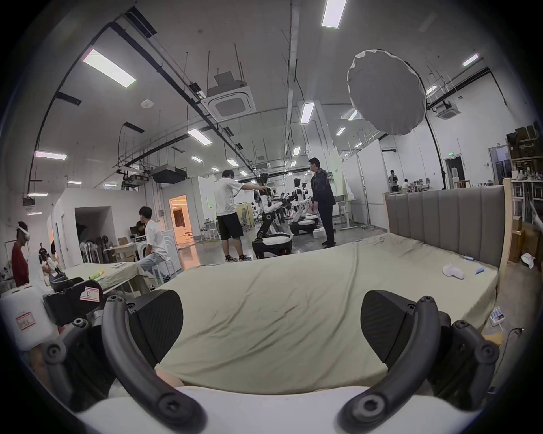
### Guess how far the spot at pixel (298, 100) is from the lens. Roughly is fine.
about 5.7 meters

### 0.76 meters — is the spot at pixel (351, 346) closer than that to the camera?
yes

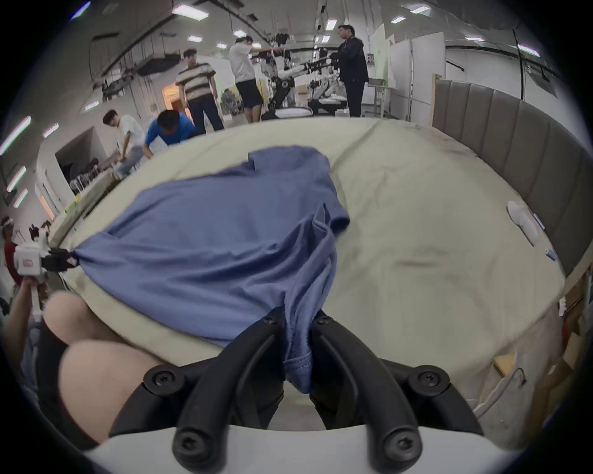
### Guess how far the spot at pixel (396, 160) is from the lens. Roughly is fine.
about 0.4 meters

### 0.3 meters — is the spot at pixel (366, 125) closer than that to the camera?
no

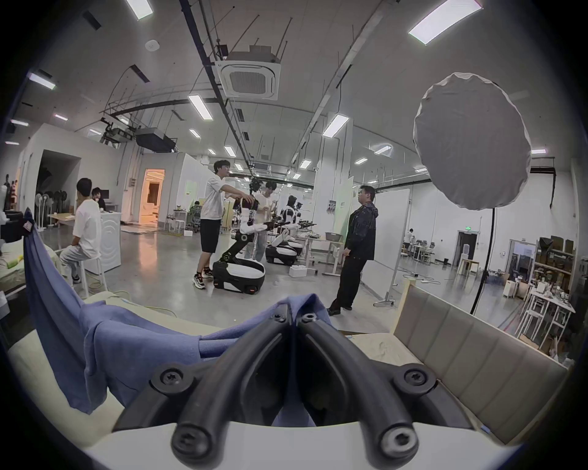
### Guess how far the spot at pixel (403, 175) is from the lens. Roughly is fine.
about 7.5 meters

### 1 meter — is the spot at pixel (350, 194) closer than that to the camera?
no

